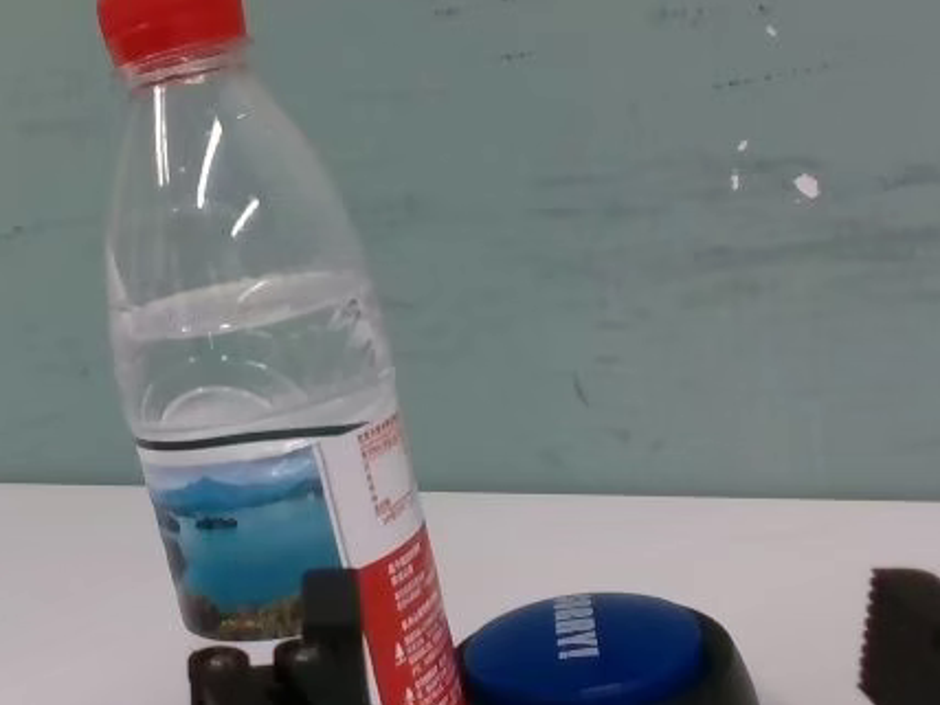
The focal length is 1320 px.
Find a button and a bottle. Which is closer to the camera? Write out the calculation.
Button: at (587, 657), depth ≈ 34.8 cm
Bottle: at (255, 372), depth ≈ 28.1 cm
Comparison: 28.1 < 34.8
Answer: bottle
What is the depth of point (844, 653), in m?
0.402
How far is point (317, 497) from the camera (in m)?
0.286
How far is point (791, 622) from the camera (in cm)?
42.9
